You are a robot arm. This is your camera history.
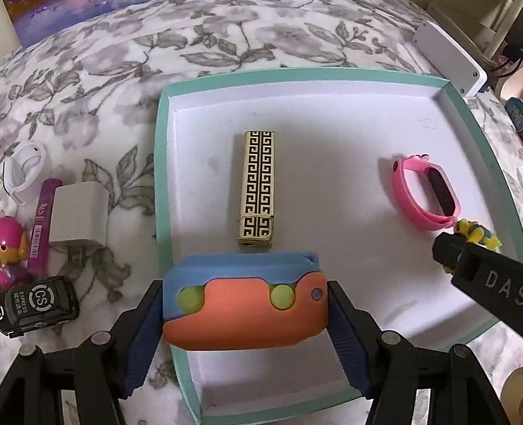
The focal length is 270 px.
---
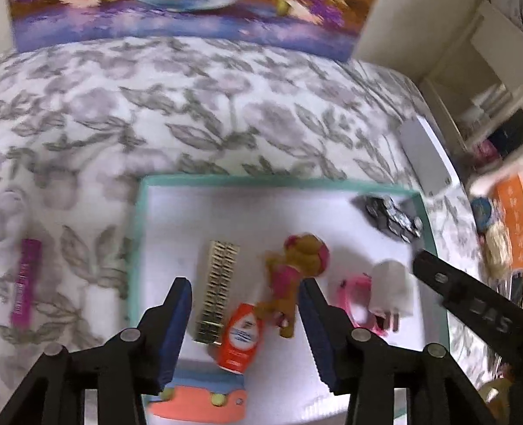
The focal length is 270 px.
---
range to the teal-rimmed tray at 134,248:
17.9 cm.
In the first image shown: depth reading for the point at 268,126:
20.4 cm.
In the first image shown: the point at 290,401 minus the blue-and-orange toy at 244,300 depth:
3.1 cm.
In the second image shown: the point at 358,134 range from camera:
32.8 cm.
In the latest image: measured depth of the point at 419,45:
42.2 cm.
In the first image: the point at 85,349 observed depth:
6.1 cm.
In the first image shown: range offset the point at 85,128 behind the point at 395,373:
14.2 cm.
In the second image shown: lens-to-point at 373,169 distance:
31.0 cm.
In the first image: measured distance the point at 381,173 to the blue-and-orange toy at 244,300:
15.2 cm.
